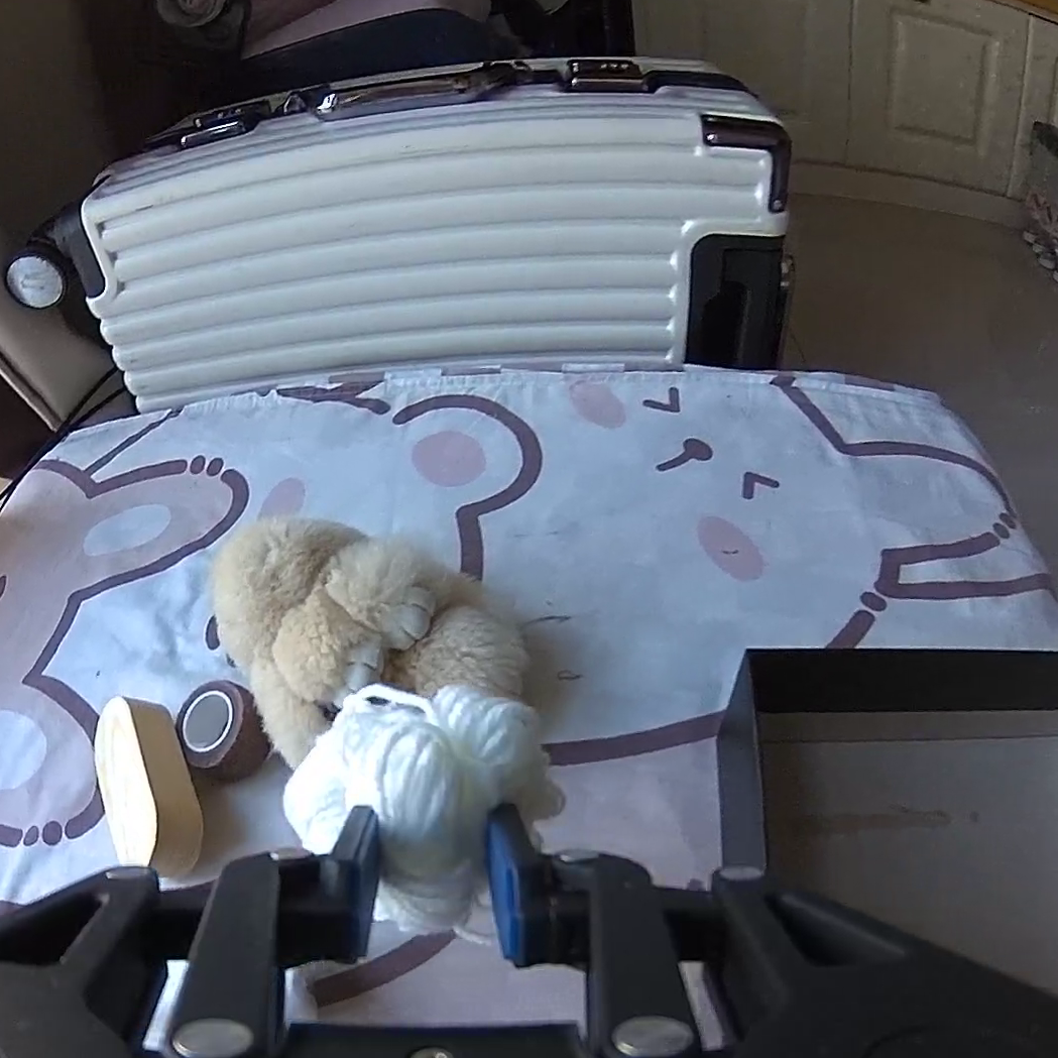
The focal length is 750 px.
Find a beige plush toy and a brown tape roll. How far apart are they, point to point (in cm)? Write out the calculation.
Beige plush toy: at (364, 624), depth ≈ 29.5 cm
Brown tape roll: at (215, 730), depth ≈ 32.4 cm
Offset in the image plane ≈ 8.4 cm
Depth offset = 32.4 - 29.5 = 2.9 cm
Straight-line distance = √(offset in the image plane² + depth offset²) = √(8.4² + 2.9²) = 8.9 cm
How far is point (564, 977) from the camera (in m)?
0.262
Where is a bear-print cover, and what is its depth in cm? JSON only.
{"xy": [727, 503], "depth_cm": 39.1}
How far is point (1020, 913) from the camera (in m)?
0.233
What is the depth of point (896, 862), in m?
0.259
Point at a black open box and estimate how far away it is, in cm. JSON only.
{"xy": [929, 796], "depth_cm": 27.1}
